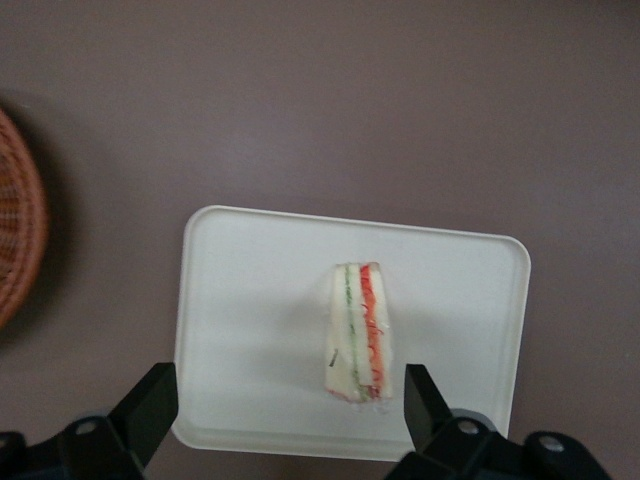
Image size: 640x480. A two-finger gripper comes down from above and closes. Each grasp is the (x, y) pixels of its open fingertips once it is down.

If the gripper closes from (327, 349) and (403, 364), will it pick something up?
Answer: Yes

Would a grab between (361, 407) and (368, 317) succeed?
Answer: Yes

